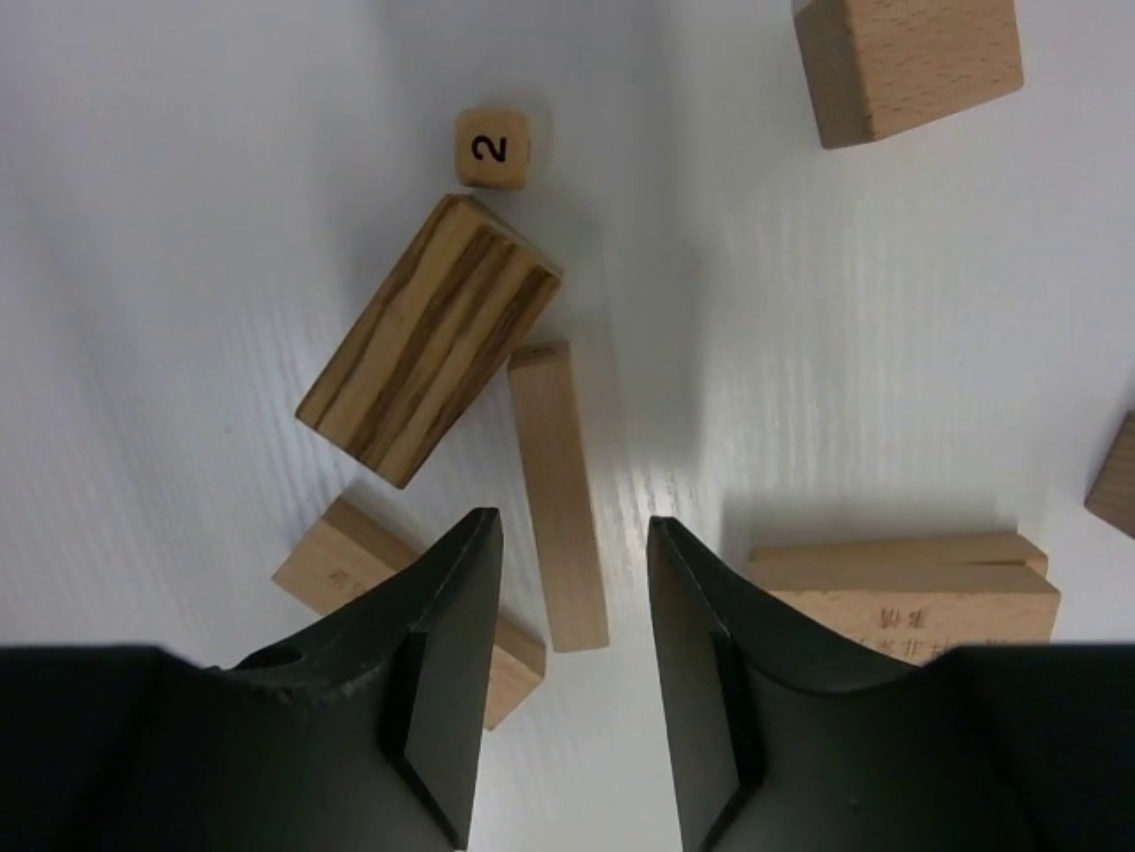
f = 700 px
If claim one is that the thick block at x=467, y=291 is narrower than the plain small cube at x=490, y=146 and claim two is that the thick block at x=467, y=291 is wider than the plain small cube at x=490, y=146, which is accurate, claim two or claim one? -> claim two
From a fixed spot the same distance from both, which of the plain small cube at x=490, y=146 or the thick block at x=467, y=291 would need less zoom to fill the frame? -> the thick block
